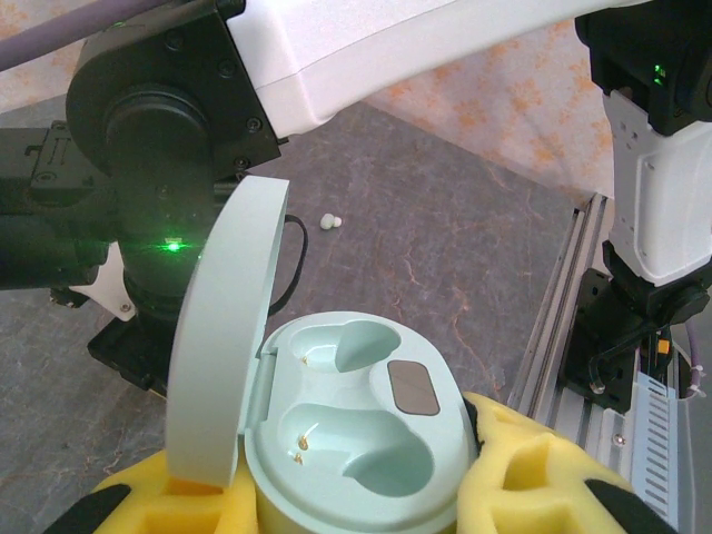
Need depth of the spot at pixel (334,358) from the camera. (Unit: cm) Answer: About 10.1 cm.
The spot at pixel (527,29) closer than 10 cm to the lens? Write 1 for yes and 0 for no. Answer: 0
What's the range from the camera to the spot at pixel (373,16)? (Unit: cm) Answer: About 15.0 cm.
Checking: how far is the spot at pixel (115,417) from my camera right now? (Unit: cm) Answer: About 33.4 cm.
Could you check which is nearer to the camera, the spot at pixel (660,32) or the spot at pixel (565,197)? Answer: The spot at pixel (660,32).
